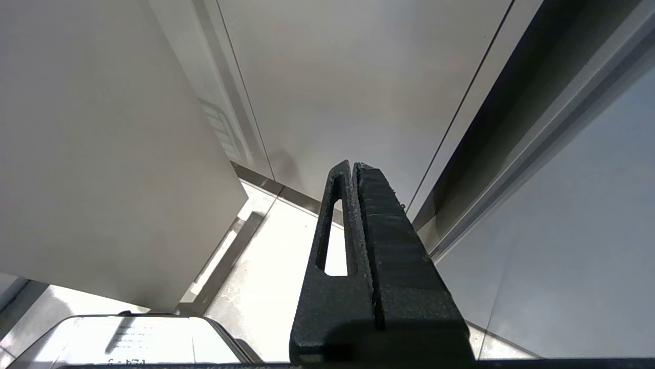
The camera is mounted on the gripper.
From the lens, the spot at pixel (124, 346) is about 54 centimeters away.
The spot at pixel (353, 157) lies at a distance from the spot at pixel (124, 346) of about 57 centimeters.
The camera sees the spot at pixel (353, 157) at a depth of 78 centimeters.
